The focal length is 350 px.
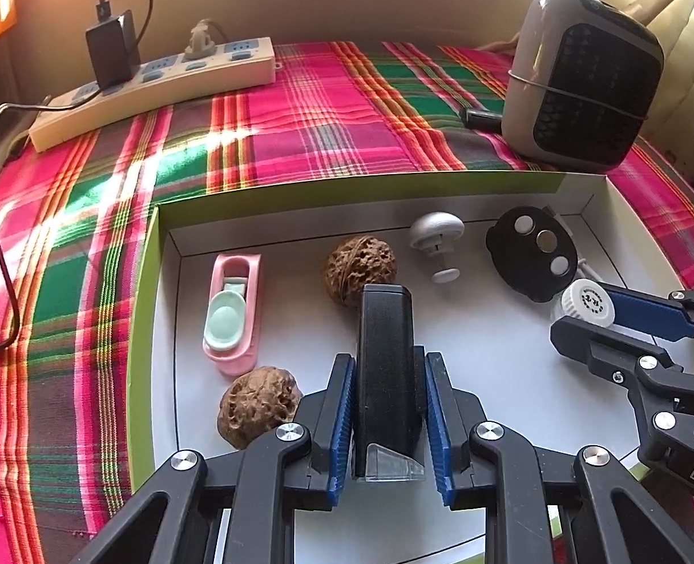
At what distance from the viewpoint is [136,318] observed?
10.2cm

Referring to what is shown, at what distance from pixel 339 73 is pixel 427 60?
11.9 cm

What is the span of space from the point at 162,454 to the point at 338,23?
477 millimetres

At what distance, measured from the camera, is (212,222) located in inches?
5.66

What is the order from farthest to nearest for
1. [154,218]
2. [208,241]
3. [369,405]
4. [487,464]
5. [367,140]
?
[367,140], [208,241], [154,218], [369,405], [487,464]

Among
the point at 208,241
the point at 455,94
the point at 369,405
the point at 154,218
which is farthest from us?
the point at 455,94

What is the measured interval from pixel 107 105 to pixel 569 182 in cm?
35.9

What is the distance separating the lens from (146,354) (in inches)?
4.12

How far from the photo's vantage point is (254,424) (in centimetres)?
9.5

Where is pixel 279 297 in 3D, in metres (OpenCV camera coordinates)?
(-0.029, 0.007, 0.148)

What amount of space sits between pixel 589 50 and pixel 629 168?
169 millimetres

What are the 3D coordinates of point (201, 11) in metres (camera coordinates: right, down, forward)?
(-0.192, -0.328, 0.313)

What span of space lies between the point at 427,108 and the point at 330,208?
6.56 inches

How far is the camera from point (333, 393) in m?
0.10

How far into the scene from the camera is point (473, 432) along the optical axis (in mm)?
76

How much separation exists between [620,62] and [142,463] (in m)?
0.31

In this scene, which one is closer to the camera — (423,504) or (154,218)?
(423,504)

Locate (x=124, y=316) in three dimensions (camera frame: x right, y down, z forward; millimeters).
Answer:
(-104, 16, 140)

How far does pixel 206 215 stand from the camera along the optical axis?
14.0 cm

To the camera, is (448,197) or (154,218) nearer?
(154,218)

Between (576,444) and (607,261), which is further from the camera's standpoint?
(607,261)

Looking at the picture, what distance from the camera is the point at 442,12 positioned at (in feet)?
1.20

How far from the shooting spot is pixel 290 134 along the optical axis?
0.22m
